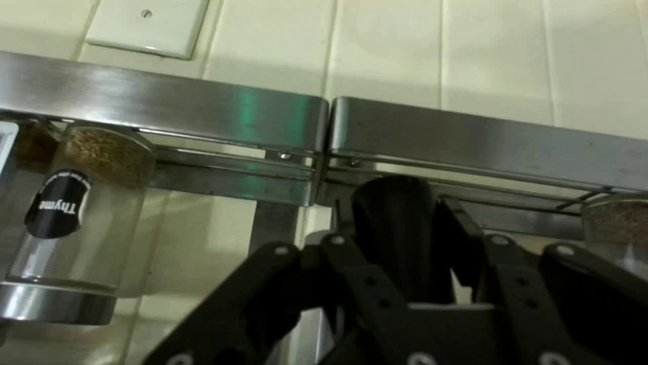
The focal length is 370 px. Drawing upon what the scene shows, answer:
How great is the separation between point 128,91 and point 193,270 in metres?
0.10

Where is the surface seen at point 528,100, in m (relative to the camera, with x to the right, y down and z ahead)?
(0.145, -0.060, 0.267)

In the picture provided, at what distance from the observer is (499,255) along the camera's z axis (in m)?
0.12

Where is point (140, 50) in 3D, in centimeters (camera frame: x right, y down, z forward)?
(-12.5, -8.9, 24.9)

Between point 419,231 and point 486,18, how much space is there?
22.2 cm

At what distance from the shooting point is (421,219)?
0.15 meters

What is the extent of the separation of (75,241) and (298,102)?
0.363ft

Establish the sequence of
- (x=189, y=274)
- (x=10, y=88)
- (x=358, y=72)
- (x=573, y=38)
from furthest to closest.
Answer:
(x=573, y=38)
(x=358, y=72)
(x=189, y=274)
(x=10, y=88)

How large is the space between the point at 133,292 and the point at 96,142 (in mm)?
83

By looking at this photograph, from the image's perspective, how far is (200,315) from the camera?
0.09 m

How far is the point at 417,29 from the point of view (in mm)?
278

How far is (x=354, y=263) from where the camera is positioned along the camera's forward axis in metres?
0.11

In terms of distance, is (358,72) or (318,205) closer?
(318,205)

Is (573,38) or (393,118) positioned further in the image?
(573,38)

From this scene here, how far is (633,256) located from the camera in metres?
0.19

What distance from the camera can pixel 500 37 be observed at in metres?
0.28

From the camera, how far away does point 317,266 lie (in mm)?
119
